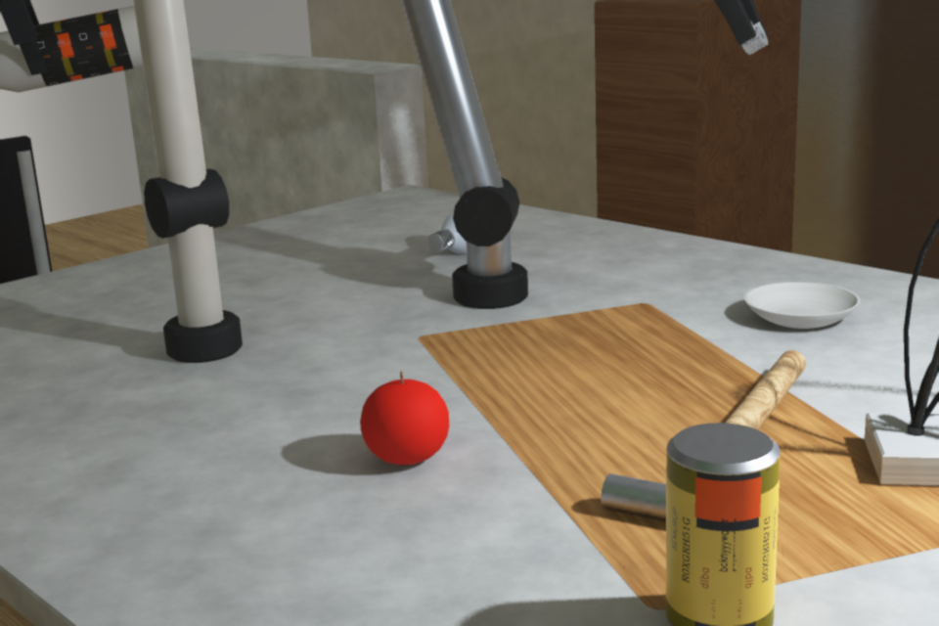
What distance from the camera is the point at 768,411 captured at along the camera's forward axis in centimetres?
101.4

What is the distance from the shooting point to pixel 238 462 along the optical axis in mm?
1004

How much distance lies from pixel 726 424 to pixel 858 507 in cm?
20.8

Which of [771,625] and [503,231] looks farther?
[503,231]

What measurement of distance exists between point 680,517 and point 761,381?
37.8 centimetres

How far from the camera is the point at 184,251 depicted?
1.216 m

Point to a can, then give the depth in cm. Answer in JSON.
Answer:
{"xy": [721, 526], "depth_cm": 69.0}

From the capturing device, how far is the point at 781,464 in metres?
0.951

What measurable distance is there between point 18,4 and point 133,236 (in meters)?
3.944

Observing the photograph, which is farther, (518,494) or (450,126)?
(450,126)

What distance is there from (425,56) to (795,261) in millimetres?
535

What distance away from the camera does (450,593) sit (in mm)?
793

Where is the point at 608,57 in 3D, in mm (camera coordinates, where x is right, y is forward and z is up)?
(321, 2752, 590)

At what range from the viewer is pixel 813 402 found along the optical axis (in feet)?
3.497

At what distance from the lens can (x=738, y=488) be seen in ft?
2.235

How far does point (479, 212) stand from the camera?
1334 mm

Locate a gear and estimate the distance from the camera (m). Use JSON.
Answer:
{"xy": [756, 42], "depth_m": 1.254}

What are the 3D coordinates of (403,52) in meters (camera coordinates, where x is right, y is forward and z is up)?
(-0.308, 5.570, 1.216)

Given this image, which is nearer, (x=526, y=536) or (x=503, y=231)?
(x=526, y=536)
